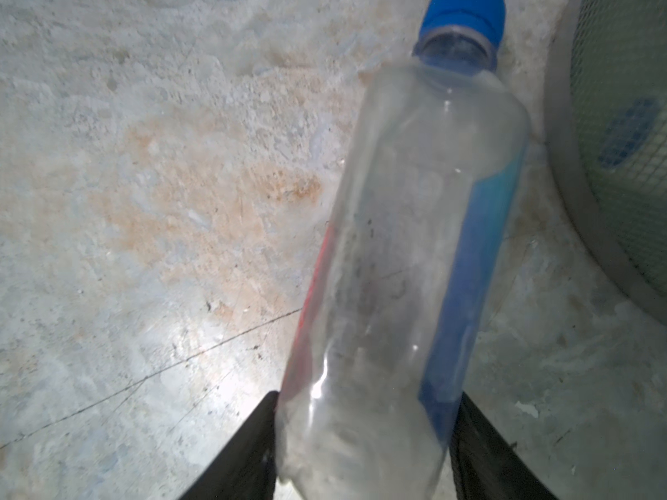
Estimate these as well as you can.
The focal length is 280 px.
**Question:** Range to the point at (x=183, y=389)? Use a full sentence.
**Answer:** The point at (x=183, y=389) sits 13.0 cm from the camera.

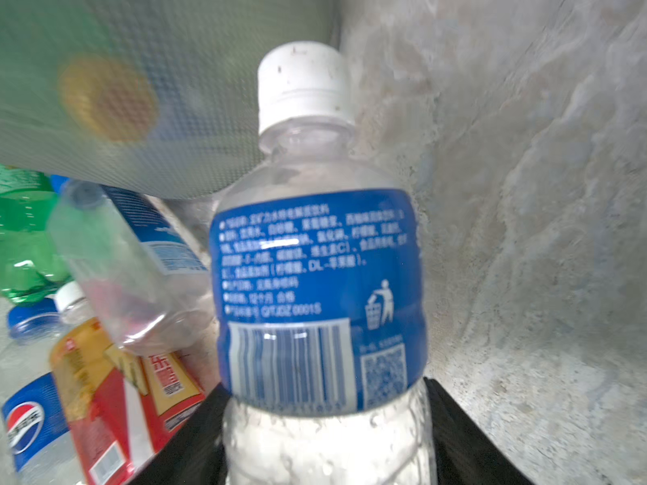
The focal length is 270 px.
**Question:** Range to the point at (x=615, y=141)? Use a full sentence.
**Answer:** The point at (x=615, y=141) sits 13.2 cm from the camera.

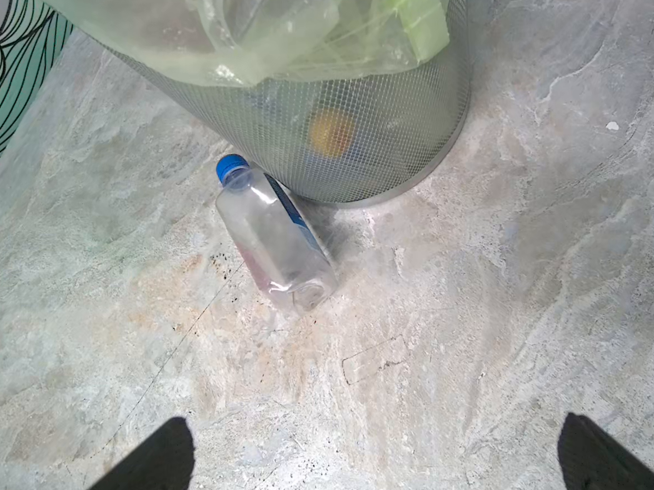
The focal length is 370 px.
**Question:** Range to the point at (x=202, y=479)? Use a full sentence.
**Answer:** The point at (x=202, y=479) sits 32.8 cm from the camera.

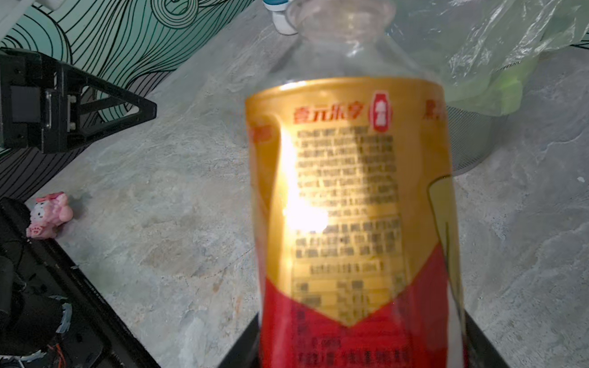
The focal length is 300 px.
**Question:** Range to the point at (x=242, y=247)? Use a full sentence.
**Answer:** The point at (x=242, y=247) sits 46.7 cm from the camera.

